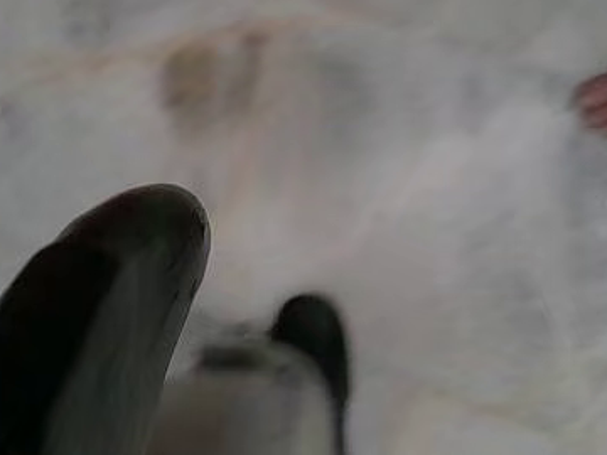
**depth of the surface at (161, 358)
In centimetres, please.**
Approx. 9.0 cm

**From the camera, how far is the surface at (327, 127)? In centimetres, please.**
Approx. 64.6 cm

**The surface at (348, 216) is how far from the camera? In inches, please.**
Approx. 25.3 in

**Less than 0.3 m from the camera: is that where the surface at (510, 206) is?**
Nope

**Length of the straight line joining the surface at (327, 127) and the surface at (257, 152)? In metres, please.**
Approx. 0.071 m

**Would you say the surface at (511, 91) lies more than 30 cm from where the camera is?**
Yep

